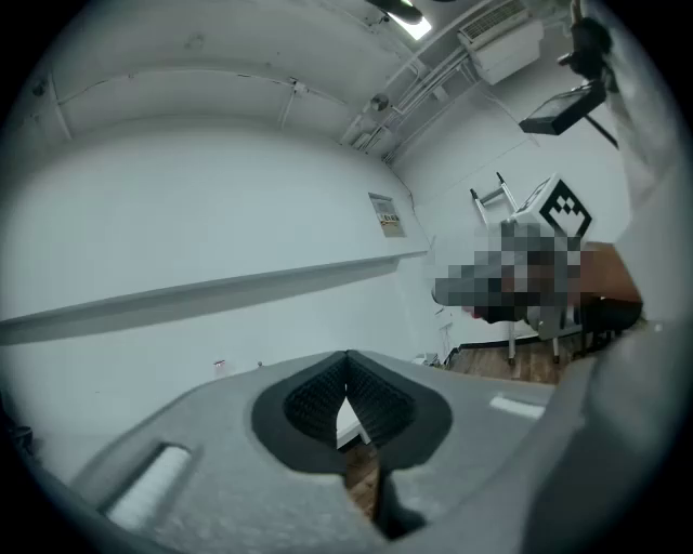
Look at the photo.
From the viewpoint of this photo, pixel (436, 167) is 43.9 in away.
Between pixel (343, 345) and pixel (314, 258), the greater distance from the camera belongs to pixel (343, 345).
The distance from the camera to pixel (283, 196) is 28.5 in.
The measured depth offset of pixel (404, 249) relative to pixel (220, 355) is 20.0 in.
